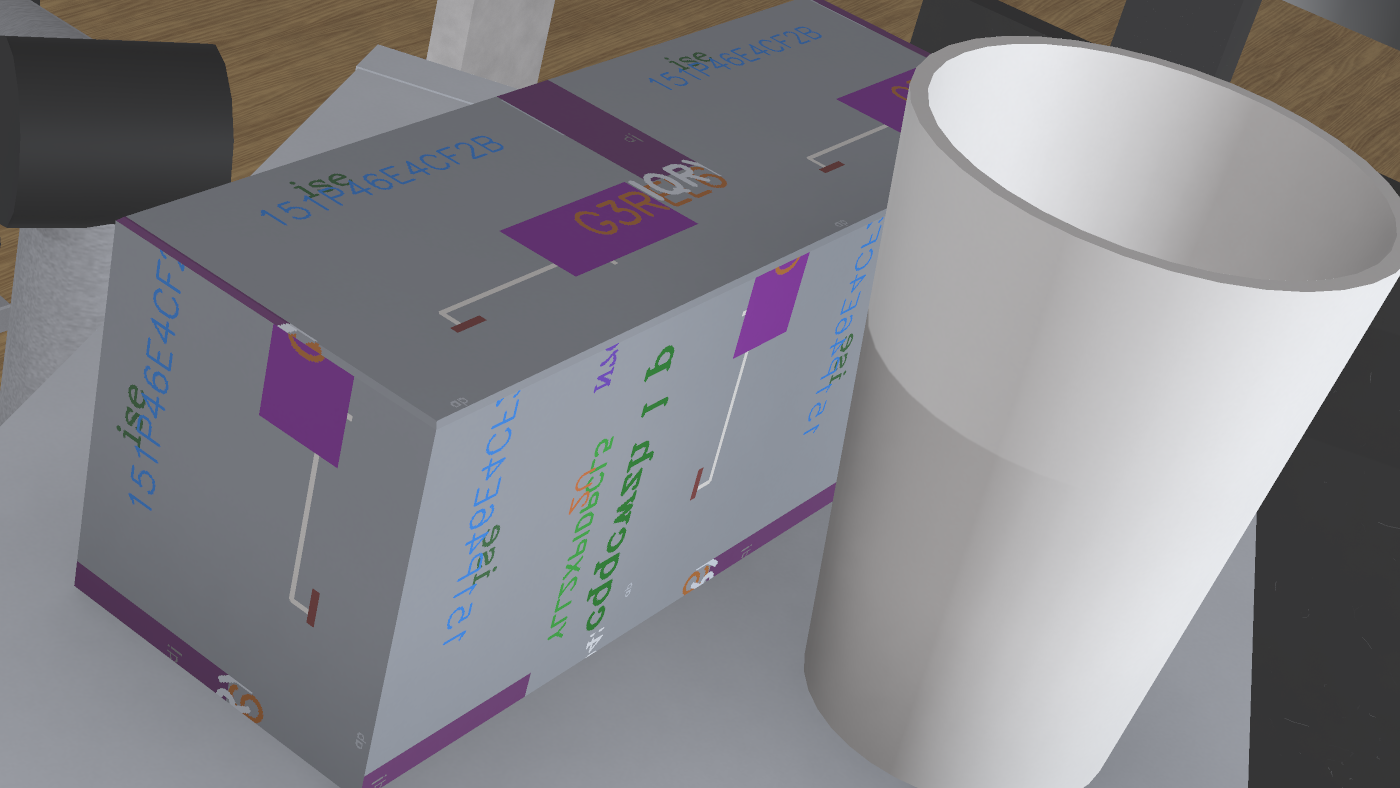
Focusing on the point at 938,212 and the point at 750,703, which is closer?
the point at 938,212

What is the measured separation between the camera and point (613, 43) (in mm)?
4295

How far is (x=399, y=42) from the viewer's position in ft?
13.387

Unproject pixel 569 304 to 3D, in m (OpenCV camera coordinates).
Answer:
(-0.021, -0.014, 0.364)

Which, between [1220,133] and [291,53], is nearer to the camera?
[1220,133]

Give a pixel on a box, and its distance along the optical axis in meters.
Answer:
[490, 380], 0.340 meters

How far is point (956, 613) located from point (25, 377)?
41.0cm

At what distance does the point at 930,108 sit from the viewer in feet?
1.238

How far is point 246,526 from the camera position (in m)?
0.360

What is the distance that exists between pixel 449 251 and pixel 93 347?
11.8cm

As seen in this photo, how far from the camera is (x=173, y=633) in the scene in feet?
1.246

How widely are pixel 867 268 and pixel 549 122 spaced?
6.4 cm

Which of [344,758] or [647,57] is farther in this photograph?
[647,57]

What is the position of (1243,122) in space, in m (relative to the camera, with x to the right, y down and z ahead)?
(0.094, -0.047, 0.397)

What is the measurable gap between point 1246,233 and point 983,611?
3.31 inches

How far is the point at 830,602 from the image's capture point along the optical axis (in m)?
0.403

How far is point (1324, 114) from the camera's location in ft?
15.899

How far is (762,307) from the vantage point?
396 millimetres
